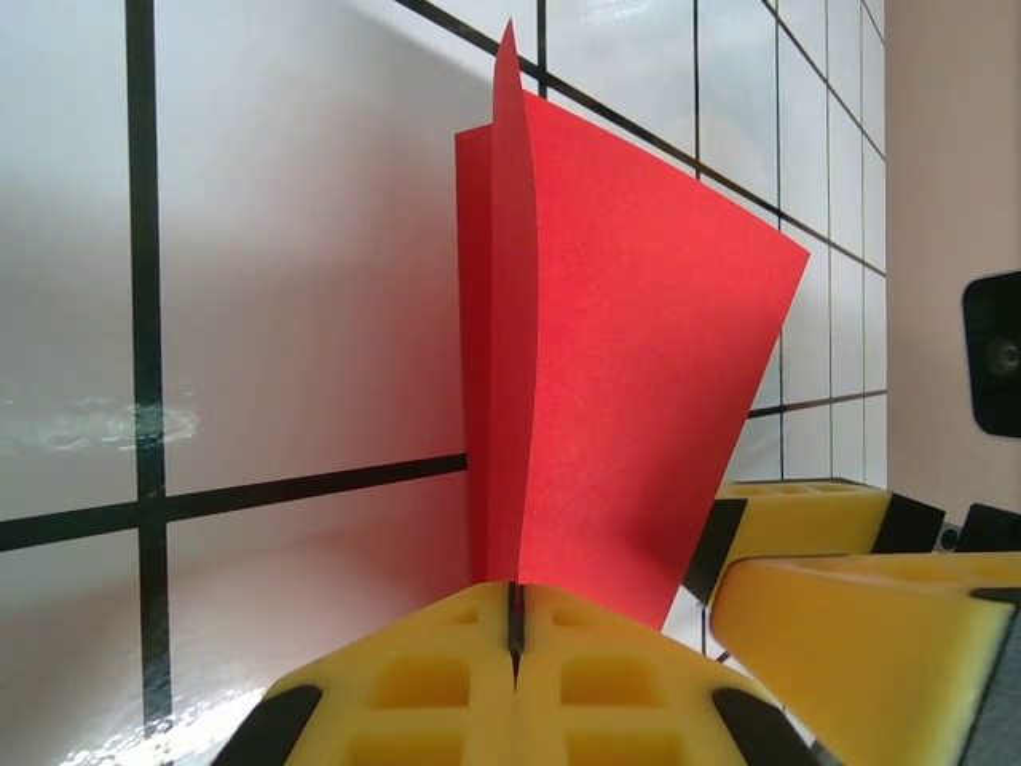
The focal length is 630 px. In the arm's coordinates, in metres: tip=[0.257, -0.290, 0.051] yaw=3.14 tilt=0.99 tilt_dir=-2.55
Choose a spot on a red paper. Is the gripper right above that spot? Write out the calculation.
Red paper: pixel (640, 291)
Where the gripper would land: (341, 569)
Error right in the picture ~ 0.039 m
Error up in the picture ~ 0.054 m
Picture right, in the arm's axes = (cos(yaw), sin(yaw)) = (cos(3.14), sin(3.14)) = (-1.000, 0.002)
Picture up, in the arm's axes = (-sin(yaw), cos(yaw)) = (-0.002, -1.000)
Move = error right * picture right + error up * picture up = 0.039 * (-1.000, 0.002) + 0.054 * (-0.002, -1.000) = (-0.039, -0.054) m
Goal = tip + move = (0.257, -0.290) + (-0.039, -0.054) = (0.218, -0.344) m
Length of the move = sqrt((-0.039)**2 + (-0.054)**2) = 0.067 m
Lined up (within 0.02 m)? 0.067 >= 0.02, so no
